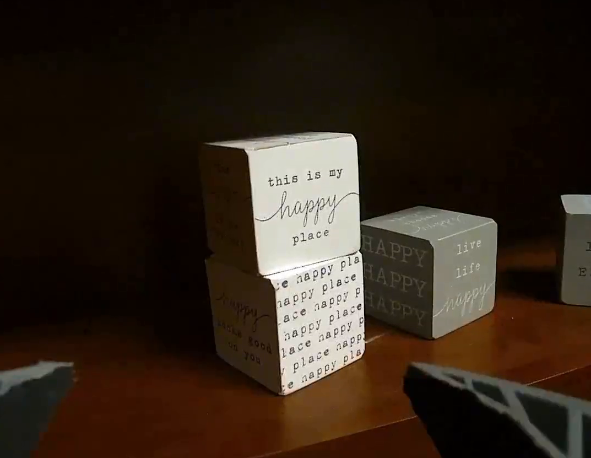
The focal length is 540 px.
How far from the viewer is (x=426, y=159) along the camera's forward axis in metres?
0.609

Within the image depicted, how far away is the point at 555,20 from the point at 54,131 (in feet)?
1.892

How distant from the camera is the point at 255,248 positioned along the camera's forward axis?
31.1 centimetres

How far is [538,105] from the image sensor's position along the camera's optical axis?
0.643 meters

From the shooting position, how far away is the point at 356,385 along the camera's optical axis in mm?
337

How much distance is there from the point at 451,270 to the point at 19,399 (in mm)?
339

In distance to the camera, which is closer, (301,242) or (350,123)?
(301,242)

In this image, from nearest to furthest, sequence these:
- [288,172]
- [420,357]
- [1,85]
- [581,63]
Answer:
[288,172] < [420,357] < [1,85] < [581,63]

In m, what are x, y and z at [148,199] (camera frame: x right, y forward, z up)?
(-0.142, 0.516, 0.030)

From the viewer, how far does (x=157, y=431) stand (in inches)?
11.61

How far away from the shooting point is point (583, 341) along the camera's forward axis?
1.214ft

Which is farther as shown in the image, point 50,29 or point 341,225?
point 50,29

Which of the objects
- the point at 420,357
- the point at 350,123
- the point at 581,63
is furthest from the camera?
the point at 581,63

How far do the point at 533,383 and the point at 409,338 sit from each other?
3.77 inches

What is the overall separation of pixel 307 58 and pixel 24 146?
0.291 meters

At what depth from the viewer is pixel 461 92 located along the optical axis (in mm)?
607

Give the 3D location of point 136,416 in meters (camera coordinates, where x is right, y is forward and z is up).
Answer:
(-0.094, 0.311, -0.113)

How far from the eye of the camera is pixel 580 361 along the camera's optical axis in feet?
1.128

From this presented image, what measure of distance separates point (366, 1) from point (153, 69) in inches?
9.04

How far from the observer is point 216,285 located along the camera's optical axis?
13.94 inches

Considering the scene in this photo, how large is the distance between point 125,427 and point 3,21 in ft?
1.216

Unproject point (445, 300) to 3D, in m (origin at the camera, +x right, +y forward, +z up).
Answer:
(0.108, 0.390, -0.051)

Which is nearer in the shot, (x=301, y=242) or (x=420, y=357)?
(x=301, y=242)
